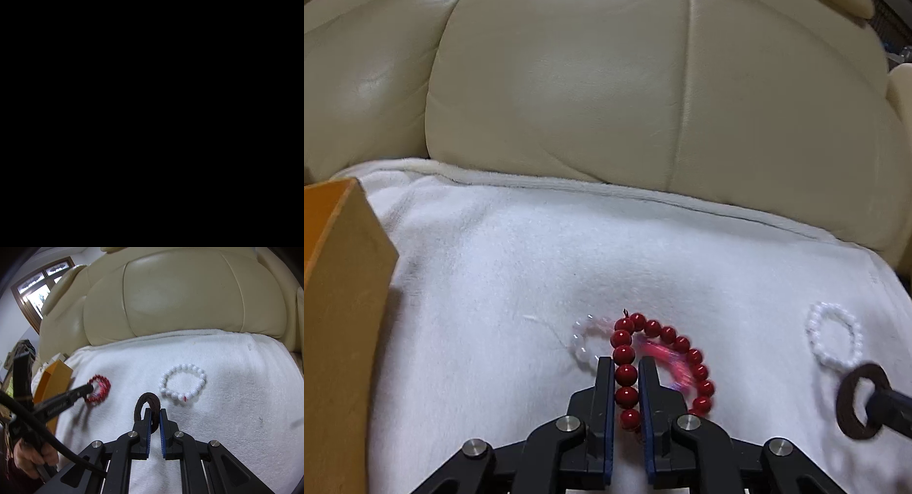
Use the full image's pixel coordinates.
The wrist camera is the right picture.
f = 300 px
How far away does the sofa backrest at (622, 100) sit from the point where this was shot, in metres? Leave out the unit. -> 0.219
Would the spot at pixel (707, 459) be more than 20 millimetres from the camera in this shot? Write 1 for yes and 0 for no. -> 1
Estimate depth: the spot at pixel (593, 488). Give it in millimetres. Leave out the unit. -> 58
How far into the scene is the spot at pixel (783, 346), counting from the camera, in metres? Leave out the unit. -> 0.160
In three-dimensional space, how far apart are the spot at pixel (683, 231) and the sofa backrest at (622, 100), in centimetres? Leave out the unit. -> 11.5
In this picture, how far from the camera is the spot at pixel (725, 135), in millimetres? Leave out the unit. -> 228
